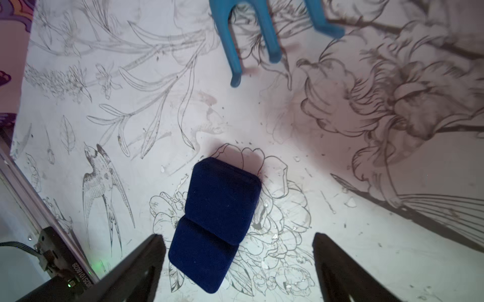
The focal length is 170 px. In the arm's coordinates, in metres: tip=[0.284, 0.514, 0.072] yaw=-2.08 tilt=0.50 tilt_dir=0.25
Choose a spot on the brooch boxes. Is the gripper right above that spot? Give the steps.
Brooch boxes: at (222, 201)
Where the gripper would land: (256, 212)
Offset right in the picture: about -0.027 m
Offset up in the picture: about 0.007 m
Picture right, in the arm's axes = (cos(yaw), sin(yaw)) = (cos(-2.08), sin(-2.08)) = (-0.487, -0.873)
Picture up, in the arm's axes = (-sin(yaw), cos(yaw)) = (0.873, -0.487)
Move = offset right * picture right + offset up * picture up = -0.027 * (-0.487, -0.873) + 0.007 * (0.873, -0.487) = (0.019, 0.020) m
Target = tip + move = (0.284, 0.514) + (0.019, 0.020) = (0.303, 0.534) m
Length of the move = sqrt(0.019^2 + 0.020^2) = 0.028 m
Lined up (within 0.02 m)? 0.028 >= 0.02, so no
